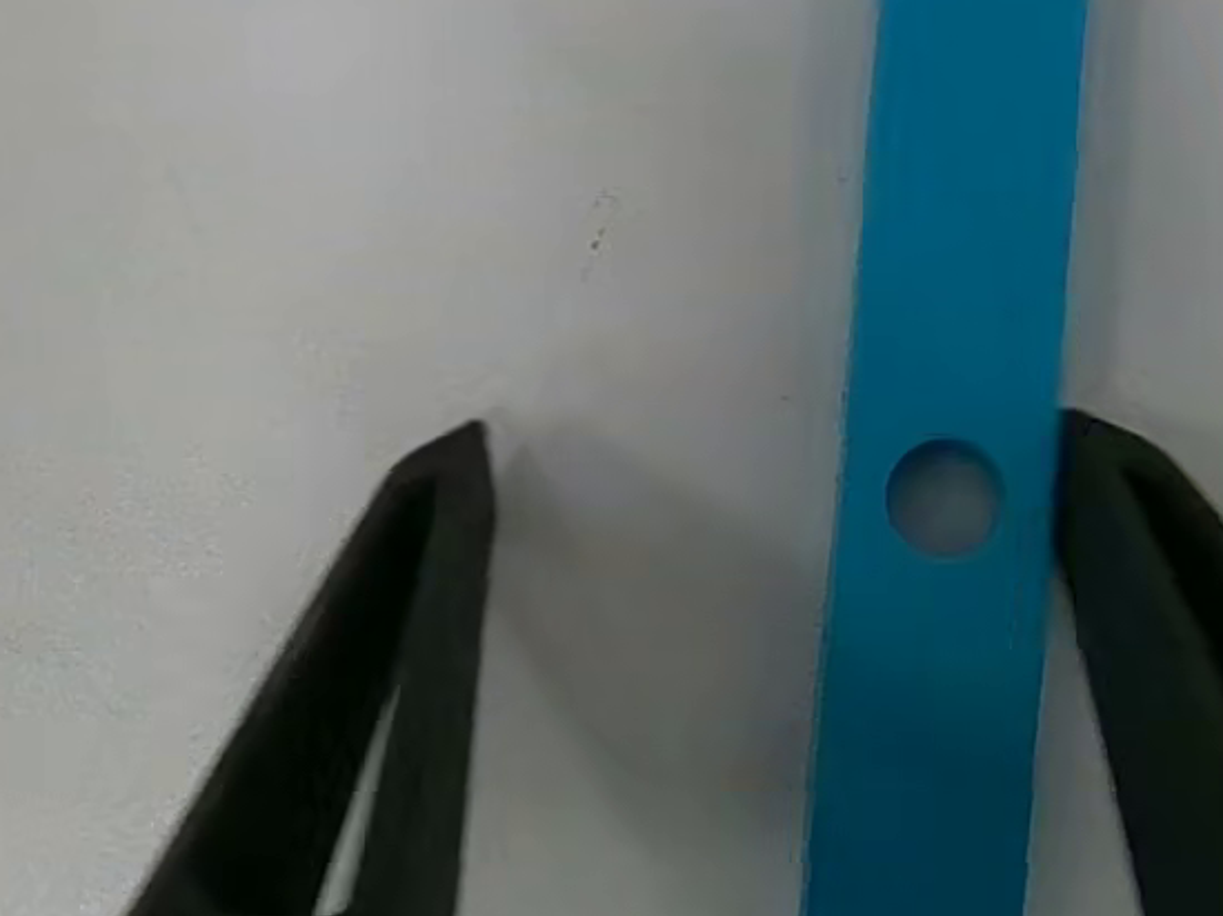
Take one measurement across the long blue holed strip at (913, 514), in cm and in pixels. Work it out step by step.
Actual size ≈ 1.8 cm
Opposite edges: (839, 508), (1050, 526)
Apparent size = √((1050 − 839)² + (526 − 508)²) = 212 px
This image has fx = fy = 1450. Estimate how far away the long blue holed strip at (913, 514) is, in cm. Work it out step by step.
Distance from the camera = focal length × actual size / apparent size = 1450 × 1.8 / 212 = 12.3 cm
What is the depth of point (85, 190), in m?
0.13
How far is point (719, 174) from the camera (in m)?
0.13
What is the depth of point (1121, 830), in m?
0.12
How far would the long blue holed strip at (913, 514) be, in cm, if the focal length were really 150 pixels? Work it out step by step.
Distance from the camera = focal length × actual size / apparent size = 150 × 1.8 / 212 = 1.3 cm
